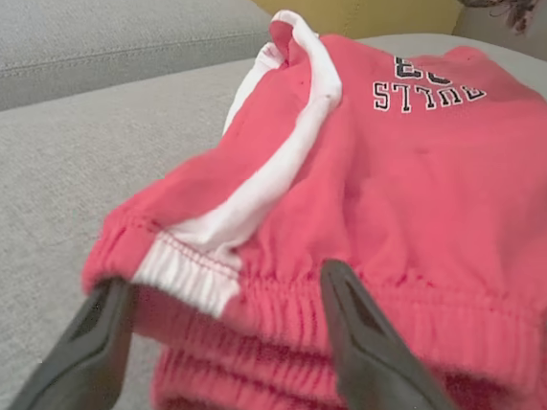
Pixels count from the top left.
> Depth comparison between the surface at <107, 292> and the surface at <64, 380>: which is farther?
the surface at <107, 292>
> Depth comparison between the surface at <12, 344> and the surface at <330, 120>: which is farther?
the surface at <330, 120>
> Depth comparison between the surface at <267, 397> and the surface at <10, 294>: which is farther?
the surface at <10, 294>
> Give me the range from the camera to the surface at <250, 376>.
10.5 centimetres
